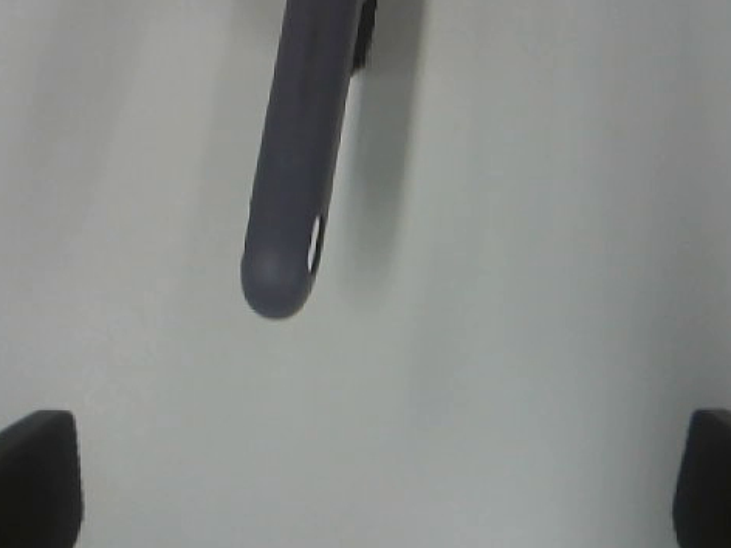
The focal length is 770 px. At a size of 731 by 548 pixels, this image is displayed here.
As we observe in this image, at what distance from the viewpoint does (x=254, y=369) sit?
398 millimetres

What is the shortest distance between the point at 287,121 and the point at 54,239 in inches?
7.15

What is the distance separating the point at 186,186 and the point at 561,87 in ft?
0.679

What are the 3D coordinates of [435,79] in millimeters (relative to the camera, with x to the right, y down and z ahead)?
(38, -105, 415)

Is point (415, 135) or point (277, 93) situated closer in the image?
point (277, 93)

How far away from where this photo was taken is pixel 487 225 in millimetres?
409

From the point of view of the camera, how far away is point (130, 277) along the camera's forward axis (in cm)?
40.0

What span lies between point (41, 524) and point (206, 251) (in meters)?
0.302

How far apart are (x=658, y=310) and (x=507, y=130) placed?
12.5 cm

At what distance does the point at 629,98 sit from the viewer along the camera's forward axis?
1.370ft

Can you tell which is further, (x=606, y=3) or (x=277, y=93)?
(x=606, y=3)

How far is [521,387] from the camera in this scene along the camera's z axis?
0.402 meters

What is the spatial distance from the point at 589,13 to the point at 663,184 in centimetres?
10.2

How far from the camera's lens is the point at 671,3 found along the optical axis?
42.3 cm

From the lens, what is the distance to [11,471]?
0.099 metres

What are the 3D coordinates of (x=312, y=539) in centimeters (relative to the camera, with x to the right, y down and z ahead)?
(-2.7, 13.3, 39.3)

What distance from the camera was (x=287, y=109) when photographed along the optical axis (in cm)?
27.9

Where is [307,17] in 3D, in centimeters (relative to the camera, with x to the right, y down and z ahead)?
(-2.1, -9.4, 28.4)

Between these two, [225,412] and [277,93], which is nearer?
[277,93]

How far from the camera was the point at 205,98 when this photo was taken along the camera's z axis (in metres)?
0.409

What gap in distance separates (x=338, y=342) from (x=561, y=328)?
0.117 metres
